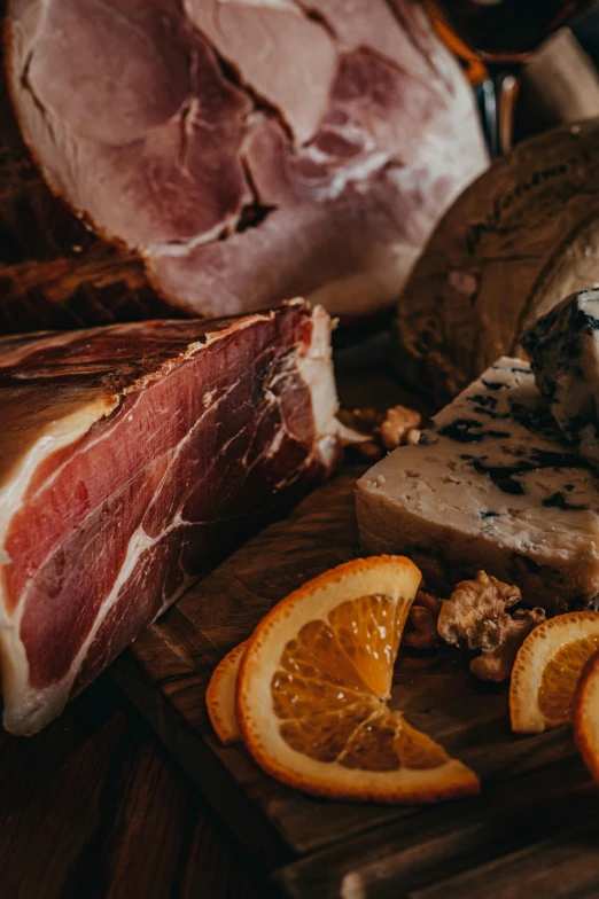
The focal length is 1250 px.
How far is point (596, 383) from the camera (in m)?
0.405
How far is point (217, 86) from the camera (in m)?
0.562
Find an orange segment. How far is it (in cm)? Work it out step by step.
Location: (341, 692)
Edge pixels: (313, 581), (368, 797)
Span in the image = sqrt((368 - 313)^2 + (797 - 581)^2) = 223 px
Actual span: about 6.3 cm
Depth = focal length * actual span / span in the image = 1250 * 6.3 / 223 = 35.3 cm
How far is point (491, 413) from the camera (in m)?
0.446
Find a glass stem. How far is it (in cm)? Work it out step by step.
Location: (499, 111)
Edge pixels: (495, 158), (500, 69)
Span in the image = sqrt((500 - 495)^2 + (158 - 69)^2) = 89 px
Actual span: about 4.9 cm
Depth = focal length * actual span / span in the image = 1250 * 4.9 / 89 = 68.8 cm
